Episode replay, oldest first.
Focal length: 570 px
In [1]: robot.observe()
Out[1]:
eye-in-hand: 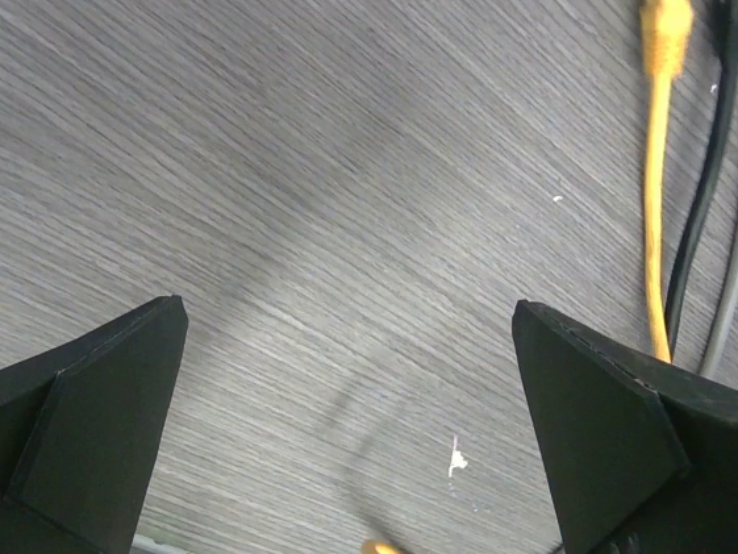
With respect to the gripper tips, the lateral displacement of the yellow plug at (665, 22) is 11.4 cm right.
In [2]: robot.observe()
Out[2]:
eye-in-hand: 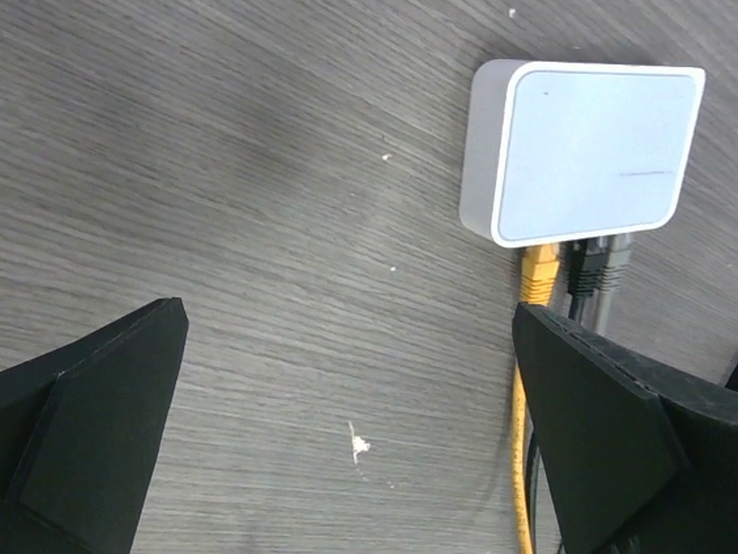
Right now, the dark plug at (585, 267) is 14.7 cm from the gripper tips.
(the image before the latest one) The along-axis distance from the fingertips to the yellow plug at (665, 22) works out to 10.8 cm.
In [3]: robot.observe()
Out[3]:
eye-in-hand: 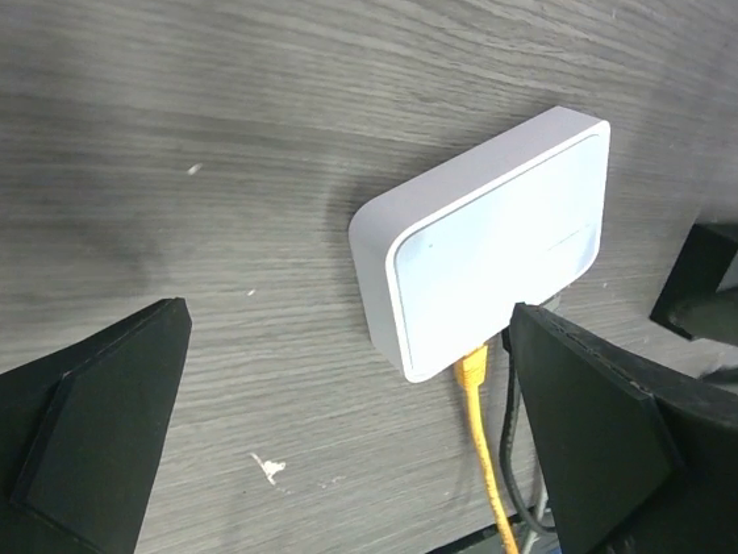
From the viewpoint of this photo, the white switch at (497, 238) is 19.7 cm away.
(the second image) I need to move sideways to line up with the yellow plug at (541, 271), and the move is 8.1 cm right.
